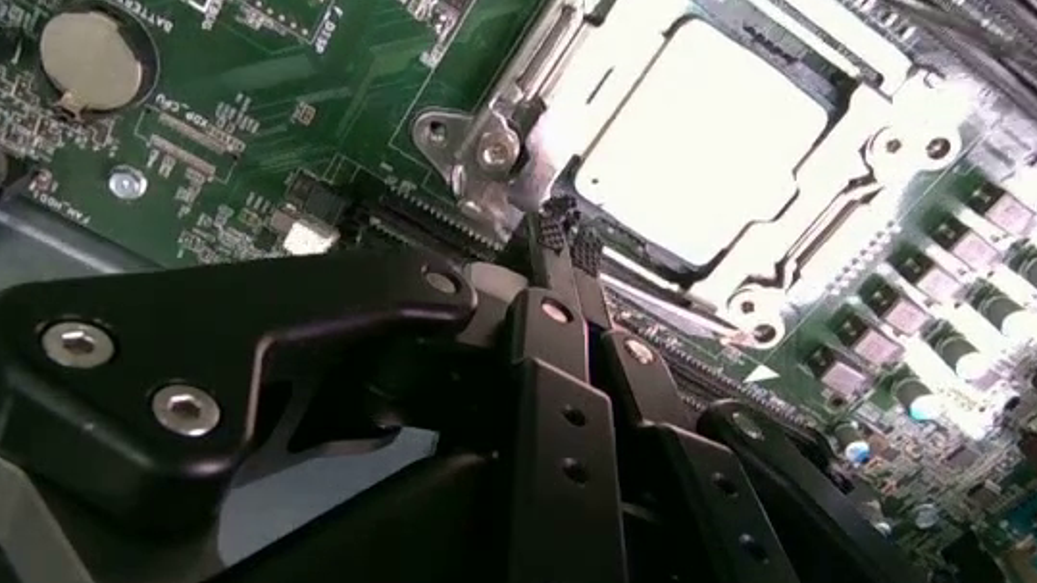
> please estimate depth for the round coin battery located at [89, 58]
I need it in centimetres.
15.0 cm
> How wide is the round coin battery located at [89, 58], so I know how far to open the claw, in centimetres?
2.3 cm
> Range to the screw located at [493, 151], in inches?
6.3 in
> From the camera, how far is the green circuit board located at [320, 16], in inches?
6.0 in
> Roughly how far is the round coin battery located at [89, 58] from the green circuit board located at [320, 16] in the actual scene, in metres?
0.046 m
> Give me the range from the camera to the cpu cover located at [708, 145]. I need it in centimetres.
15.7 cm
